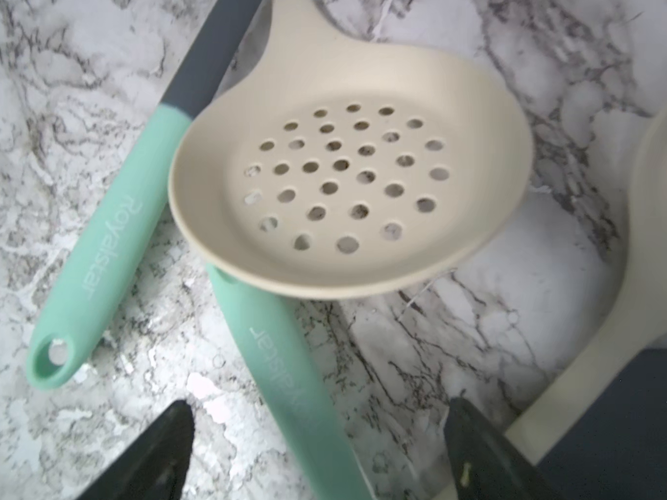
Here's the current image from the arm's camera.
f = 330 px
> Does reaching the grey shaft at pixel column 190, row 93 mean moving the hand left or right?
Left!
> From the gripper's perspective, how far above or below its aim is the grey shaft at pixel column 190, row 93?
Nudge it 0.078 metres up.
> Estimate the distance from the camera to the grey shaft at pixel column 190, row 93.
Around 0.116 metres.
